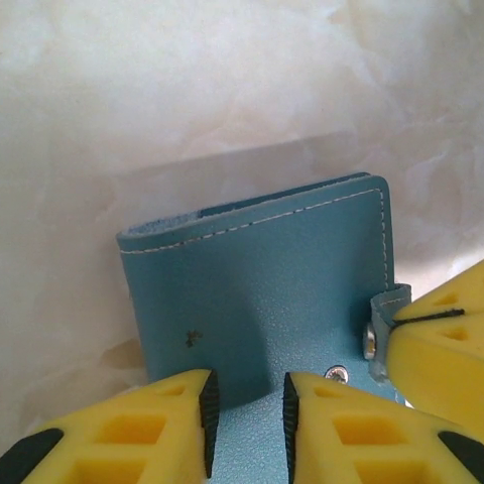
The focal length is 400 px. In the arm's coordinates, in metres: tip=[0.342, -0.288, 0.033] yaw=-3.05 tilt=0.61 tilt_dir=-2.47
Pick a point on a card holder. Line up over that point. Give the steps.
Card holder: at (263, 282)
Spot straight below the gripper: (246, 387)
Offset right in the image ≈ 0.003 m
Offset up in the image ≈ 0.026 m
Image right, in the arm's axes = (cos(yaw), sin(yaw)) = (cos(-3.05), sin(-3.05)) = (-0.996, -0.091)
Image up, in the arm's axes = (-sin(yaw), cos(yaw)) = (0.091, -0.996)
Move = offset right × image right + offset up × image up = 0.003 × (-0.996, -0.091) + 0.026 × (0.091, -0.996) = (-0.001, -0.026) m
Goal = tip + move = (0.342, -0.288) + (-0.001, -0.026) = (0.341, -0.314) m
Distance to move = √((-0.001)² + (-0.026)²) = 0.026 m
Already lined up (within 0.02 m)? 0.026 ≥ 0.02, so no
